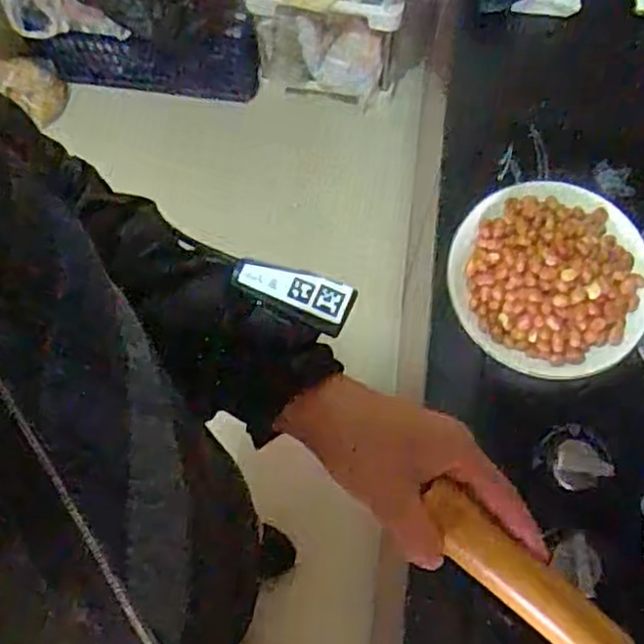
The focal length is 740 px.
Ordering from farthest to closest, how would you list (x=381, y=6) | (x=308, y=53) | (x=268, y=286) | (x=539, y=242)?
1. (x=308, y=53)
2. (x=381, y=6)
3. (x=539, y=242)
4. (x=268, y=286)

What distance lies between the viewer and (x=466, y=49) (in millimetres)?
1345

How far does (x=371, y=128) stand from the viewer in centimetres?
155.7

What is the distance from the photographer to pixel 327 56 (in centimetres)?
140.2

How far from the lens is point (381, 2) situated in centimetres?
124.4

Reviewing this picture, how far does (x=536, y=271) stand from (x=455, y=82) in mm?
927

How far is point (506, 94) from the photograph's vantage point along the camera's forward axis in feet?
4.665

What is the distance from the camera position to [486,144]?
152.2cm

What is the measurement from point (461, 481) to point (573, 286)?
25.4 centimetres

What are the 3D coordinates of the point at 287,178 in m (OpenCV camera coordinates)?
(-0.081, -0.347, 1.769)

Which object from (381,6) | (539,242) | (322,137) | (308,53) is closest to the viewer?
(539,242)

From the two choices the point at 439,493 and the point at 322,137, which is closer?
the point at 439,493

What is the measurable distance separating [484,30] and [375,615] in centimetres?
98.5

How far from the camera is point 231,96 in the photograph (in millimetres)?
1525

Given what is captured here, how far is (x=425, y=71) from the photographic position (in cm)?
140.6

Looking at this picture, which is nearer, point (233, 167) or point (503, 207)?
point (503, 207)

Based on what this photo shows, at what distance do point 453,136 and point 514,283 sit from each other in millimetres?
998

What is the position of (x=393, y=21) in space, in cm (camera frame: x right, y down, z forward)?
(12.9, -54.2, 129.5)

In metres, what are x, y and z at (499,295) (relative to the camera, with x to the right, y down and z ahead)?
(0.151, -0.023, 0.618)

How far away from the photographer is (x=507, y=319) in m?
0.616

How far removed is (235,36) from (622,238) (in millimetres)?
977

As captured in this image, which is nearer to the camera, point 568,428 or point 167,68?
point 568,428

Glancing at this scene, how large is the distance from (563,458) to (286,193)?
131.5cm
